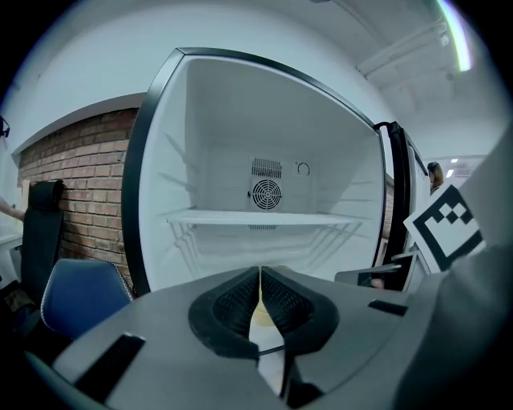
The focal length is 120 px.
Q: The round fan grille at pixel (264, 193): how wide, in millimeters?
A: 83 mm
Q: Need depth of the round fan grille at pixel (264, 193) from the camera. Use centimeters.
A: 32.8 cm
